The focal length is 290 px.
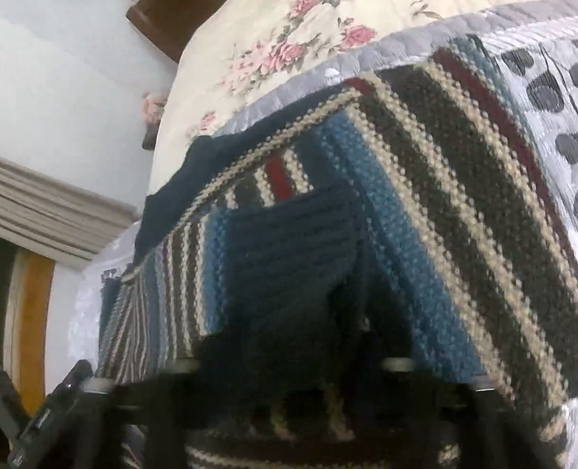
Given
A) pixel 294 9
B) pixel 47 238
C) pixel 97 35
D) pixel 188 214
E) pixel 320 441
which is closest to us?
pixel 320 441

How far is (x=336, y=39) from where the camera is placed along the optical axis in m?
0.596

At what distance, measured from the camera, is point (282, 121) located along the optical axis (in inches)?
6.95

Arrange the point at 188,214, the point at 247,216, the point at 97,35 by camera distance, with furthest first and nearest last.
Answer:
the point at 97,35 > the point at 188,214 > the point at 247,216

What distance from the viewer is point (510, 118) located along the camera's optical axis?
9.2 centimetres

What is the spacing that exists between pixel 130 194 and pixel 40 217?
25.30 inches

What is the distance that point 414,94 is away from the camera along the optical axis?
0.123 meters

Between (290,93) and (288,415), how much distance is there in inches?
8.55

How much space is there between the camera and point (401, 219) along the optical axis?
12.0 centimetres

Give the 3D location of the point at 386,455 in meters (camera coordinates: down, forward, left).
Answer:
(0.103, 0.101, -0.045)

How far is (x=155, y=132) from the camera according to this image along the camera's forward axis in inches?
64.74

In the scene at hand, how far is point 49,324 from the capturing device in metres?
0.968

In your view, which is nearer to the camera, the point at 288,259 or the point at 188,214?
the point at 288,259

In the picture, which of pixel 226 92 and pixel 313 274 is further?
pixel 226 92

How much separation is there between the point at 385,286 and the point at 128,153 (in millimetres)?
1893

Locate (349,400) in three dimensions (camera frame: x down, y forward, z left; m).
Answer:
(0.076, 0.115, -0.028)

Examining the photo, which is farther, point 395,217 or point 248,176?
point 248,176

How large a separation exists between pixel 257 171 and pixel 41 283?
1.435m

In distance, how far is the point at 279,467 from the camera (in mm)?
122

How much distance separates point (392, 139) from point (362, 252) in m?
0.056

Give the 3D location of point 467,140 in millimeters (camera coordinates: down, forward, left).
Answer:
(-41, 104, -77)

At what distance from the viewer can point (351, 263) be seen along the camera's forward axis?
0.128 m

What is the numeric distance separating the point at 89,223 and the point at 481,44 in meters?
1.503
